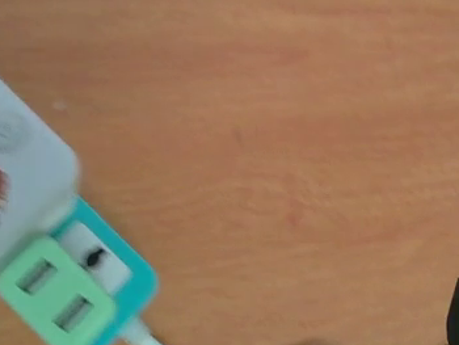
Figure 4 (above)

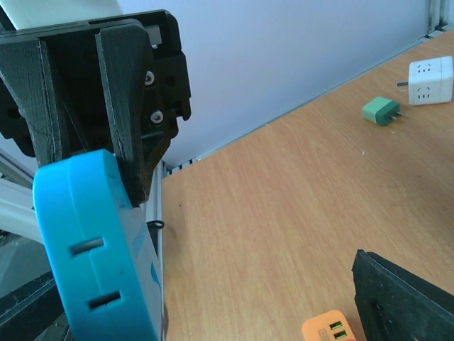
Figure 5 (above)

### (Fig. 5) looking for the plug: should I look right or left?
right

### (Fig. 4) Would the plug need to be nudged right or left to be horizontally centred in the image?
right

